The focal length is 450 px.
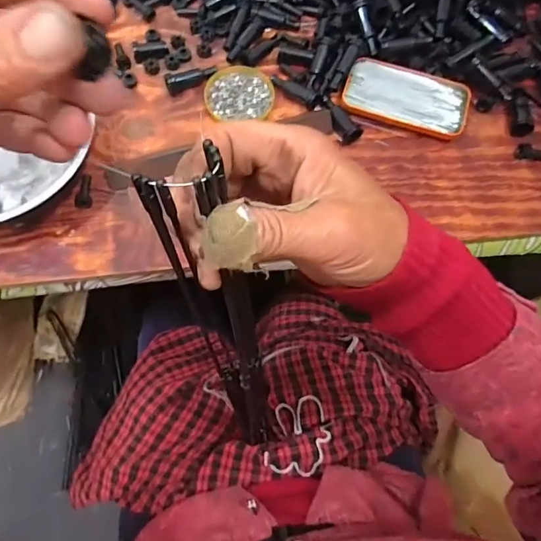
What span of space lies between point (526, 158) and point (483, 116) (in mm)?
71

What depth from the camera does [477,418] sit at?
0.993 feet

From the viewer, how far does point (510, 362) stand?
0.265 metres

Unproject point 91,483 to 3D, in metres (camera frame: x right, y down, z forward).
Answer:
(-0.234, 0.275, 0.585)

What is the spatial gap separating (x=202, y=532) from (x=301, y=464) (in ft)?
0.434

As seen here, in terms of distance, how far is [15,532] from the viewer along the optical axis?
1034 mm

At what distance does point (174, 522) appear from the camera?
48.1cm

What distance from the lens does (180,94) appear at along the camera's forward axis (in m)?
0.540

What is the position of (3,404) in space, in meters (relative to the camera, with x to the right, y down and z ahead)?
(-0.642, 0.319, 1.051)

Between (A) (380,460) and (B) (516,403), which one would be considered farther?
(A) (380,460)

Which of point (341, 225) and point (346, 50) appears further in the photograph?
point (346, 50)

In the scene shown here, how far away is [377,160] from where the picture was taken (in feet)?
1.734

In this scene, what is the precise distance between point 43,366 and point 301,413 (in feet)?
2.719

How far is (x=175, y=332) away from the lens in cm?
65.5

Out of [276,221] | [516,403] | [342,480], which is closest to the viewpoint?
[276,221]

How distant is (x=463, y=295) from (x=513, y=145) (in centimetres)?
40.1

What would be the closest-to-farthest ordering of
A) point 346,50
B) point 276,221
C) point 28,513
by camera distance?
1. point 276,221
2. point 346,50
3. point 28,513

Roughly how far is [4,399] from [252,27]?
100.5cm

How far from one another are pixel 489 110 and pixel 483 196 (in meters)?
0.115

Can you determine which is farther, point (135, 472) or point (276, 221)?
point (135, 472)

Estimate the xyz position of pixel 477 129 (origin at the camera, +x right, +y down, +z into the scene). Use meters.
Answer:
(0.247, -0.171, 0.546)

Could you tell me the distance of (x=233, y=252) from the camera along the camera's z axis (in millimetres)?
170

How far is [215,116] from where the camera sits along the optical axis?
52.8cm
